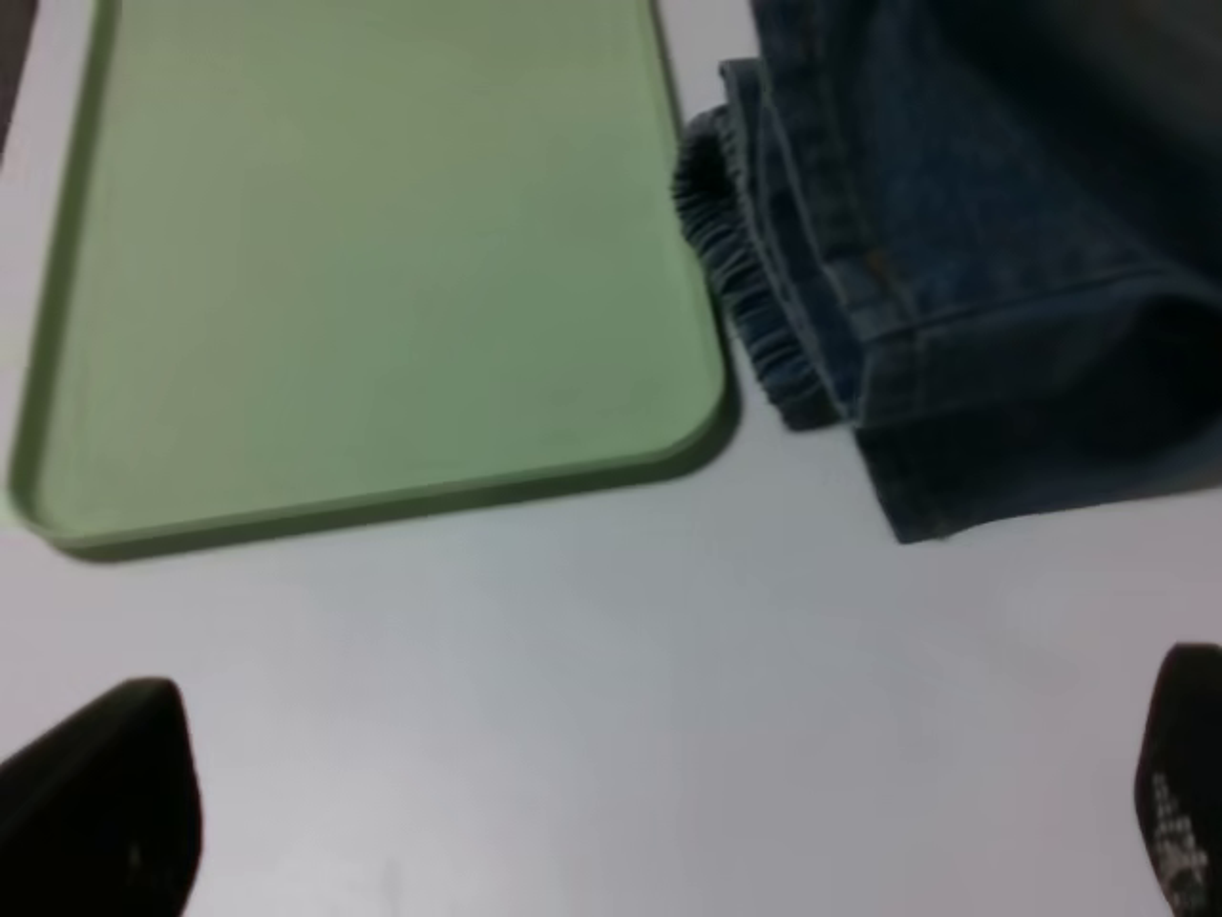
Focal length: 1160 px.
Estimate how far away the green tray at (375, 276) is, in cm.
40.3
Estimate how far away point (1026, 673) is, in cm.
29.9
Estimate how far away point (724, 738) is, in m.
0.297
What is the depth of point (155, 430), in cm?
36.6
